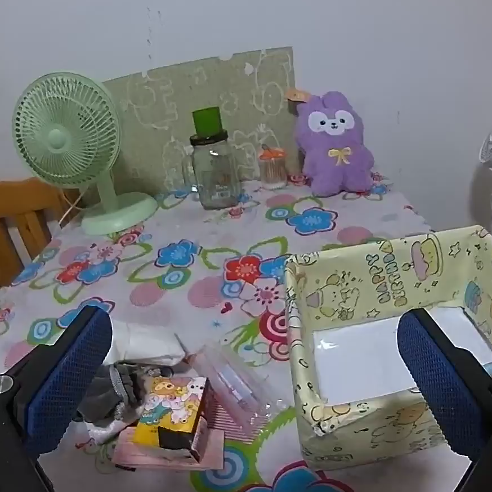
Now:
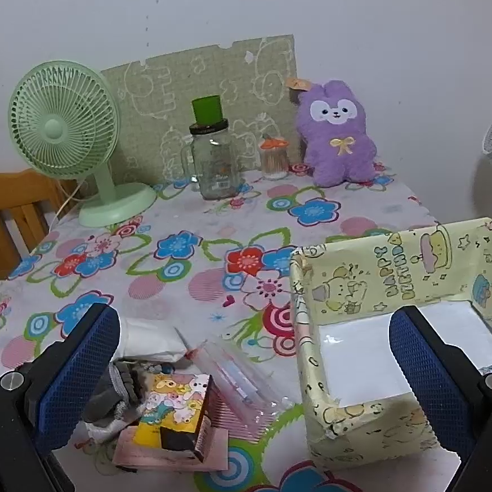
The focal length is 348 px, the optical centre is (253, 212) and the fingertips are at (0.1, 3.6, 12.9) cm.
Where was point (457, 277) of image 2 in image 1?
[449, 284]
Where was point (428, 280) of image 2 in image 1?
[419, 286]
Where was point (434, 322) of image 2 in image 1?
[442, 326]
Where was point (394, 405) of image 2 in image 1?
[381, 405]
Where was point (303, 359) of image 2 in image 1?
[294, 362]
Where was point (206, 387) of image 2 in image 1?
[203, 389]
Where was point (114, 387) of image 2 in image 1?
[114, 388]
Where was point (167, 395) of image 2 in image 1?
[165, 397]
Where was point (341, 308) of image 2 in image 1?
[335, 314]
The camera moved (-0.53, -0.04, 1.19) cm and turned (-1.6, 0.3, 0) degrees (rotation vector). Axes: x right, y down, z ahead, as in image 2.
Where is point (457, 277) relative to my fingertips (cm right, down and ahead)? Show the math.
Match in image 1: (449, 284)
Lens distortion: too large to triangulate
Depth ≈ 28.8 cm
Right of the camera ≈ 19.5 cm
Down from the camera ≈ 6.3 cm
Offset = (right, down, depth) − fingertips = (19.5, 6.3, 28.8) − (0.1, 3.6, 12.9) = (19.4, 2.7, 15.9) cm
Between the fingers? no
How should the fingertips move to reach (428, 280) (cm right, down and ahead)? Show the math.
Match in image 1: (419, 286)
Lens distortion: too large to triangulate
Depth ≈ 28.8 cm
Right of the camera ≈ 16.1 cm
Down from the camera ≈ 6.3 cm
Offset = (right, down, depth) − fingertips = (16.1, 6.3, 28.8) − (0.1, 3.6, 12.9) = (16.0, 2.7, 15.9) cm
Between the fingers? no
